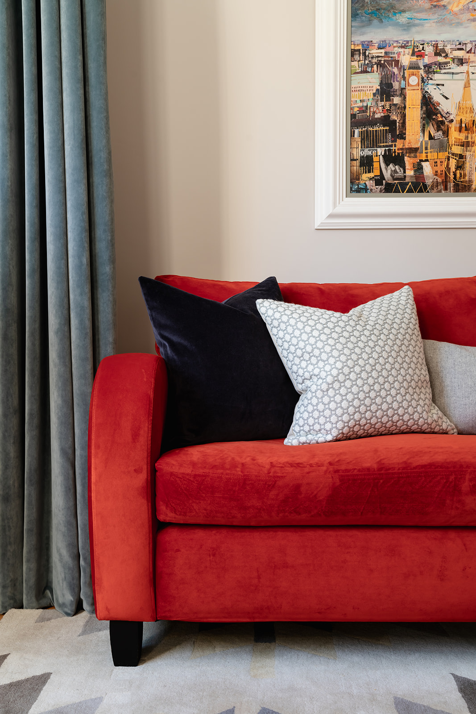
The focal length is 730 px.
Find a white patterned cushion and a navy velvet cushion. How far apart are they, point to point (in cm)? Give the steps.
White patterned cushion: at (354, 370), depth ~ 153.8 cm
Navy velvet cushion: at (219, 366), depth ~ 160.2 cm
Gap in the image plane ~ 28.8 cm
Depth gap = 160.2 - 153.8 = 6.4 cm
Straight-line distance = sqrt(gap in the image plane**2 + depth gap**2) = sqrt(28.8**2 + 6.4**2) = 29.5 cm
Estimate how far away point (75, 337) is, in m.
1.77
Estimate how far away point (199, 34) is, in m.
2.18
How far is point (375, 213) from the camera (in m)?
2.21
